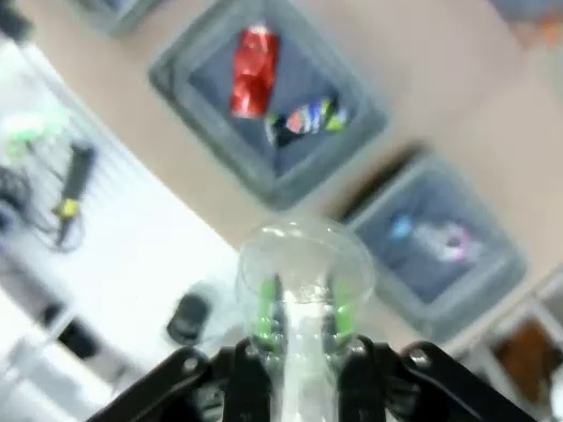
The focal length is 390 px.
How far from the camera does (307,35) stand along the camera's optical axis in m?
0.523

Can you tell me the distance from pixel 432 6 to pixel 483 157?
9.84 inches

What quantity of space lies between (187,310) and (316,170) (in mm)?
455

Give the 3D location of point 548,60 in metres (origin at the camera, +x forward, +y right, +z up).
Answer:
(1.240, 1.080, 0.598)

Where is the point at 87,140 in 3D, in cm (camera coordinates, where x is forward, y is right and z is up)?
(75.7, -41.1, 14.8)

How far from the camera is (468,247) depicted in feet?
1.864

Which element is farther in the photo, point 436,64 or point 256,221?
point 256,221

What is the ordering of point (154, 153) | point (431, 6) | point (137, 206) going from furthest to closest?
point (137, 206)
point (154, 153)
point (431, 6)

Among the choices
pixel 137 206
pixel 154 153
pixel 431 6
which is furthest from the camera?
pixel 137 206

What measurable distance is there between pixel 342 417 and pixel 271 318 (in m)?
0.038

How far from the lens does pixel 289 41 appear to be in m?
0.533

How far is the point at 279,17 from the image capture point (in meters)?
0.519

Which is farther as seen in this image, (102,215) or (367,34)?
(102,215)

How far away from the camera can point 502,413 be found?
83mm

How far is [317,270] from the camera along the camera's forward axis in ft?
0.414

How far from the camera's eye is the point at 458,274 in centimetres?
63.9

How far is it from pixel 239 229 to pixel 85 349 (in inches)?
25.82

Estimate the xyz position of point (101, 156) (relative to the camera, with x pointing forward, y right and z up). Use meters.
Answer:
(0.770, -0.381, 0.114)

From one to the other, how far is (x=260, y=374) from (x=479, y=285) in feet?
2.099

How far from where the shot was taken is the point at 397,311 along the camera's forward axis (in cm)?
63.1

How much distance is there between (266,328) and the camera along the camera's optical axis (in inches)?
4.51

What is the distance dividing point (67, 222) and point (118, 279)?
0.595ft
